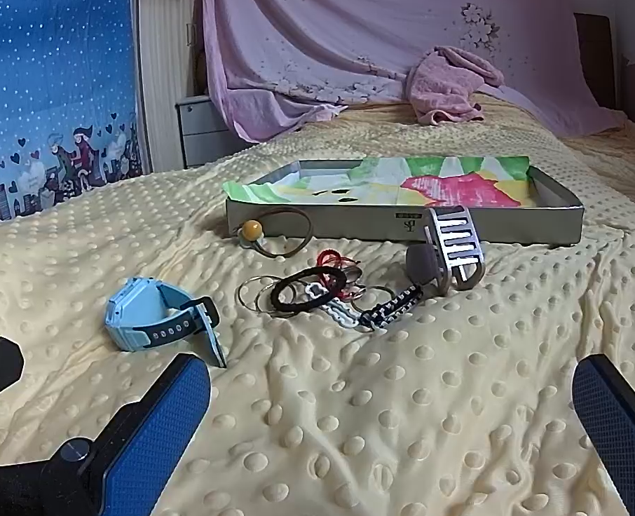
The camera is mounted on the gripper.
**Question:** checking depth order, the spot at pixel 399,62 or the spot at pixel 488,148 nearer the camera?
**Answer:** spot at pixel 488,148

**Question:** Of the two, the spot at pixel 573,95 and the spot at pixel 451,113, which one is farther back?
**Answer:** spot at pixel 573,95

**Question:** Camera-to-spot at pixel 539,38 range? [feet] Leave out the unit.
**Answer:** 5

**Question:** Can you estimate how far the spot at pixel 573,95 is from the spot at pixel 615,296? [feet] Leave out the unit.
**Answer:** 6

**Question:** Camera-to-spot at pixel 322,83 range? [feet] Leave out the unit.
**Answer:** 5

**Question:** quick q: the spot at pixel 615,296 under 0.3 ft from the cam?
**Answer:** No

